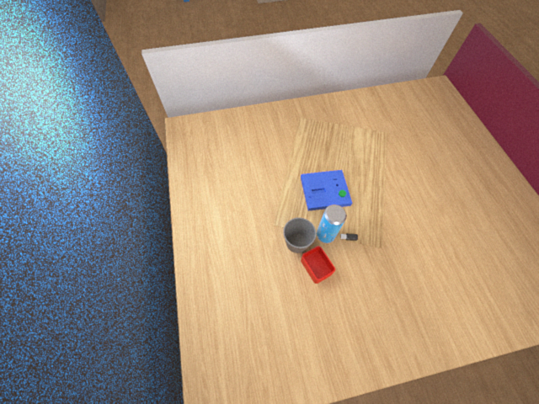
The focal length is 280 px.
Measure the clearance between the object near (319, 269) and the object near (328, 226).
About 3cm
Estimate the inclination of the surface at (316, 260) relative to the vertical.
About 90 degrees
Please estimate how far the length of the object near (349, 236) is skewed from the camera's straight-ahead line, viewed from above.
About 87 degrees
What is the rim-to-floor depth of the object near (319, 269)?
About 3cm
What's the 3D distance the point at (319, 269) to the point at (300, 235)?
About 11cm
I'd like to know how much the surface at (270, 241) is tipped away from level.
About 0 degrees
